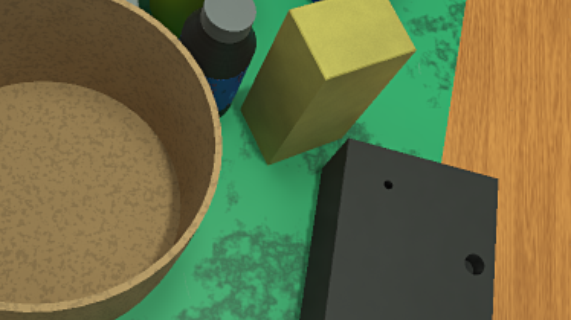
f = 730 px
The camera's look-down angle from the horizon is 63°.
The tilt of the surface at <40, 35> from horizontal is 88°.
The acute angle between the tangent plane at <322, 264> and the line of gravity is 0°.
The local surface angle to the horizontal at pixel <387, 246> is 0°.
